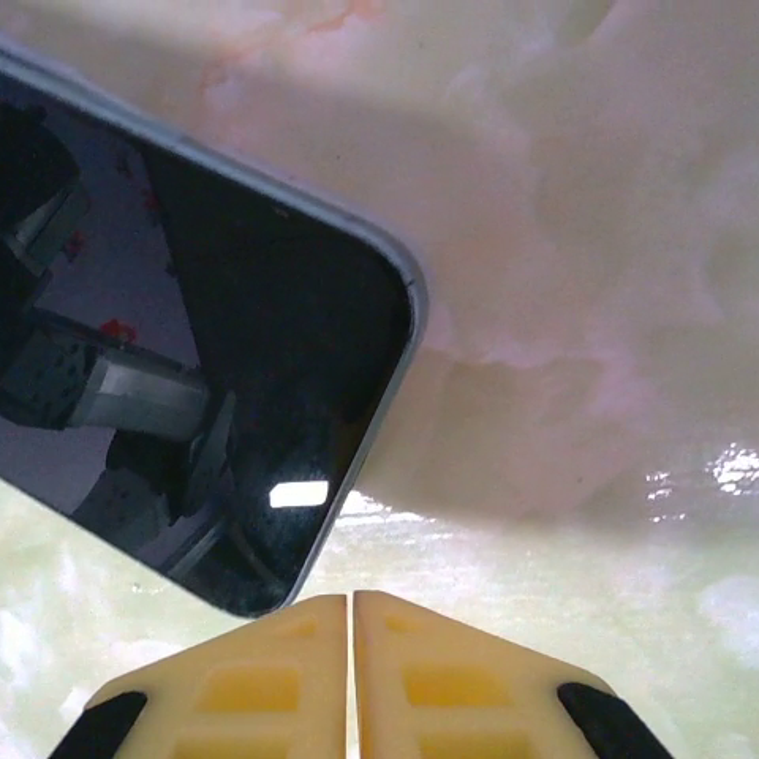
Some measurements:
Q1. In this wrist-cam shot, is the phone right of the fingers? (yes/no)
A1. no

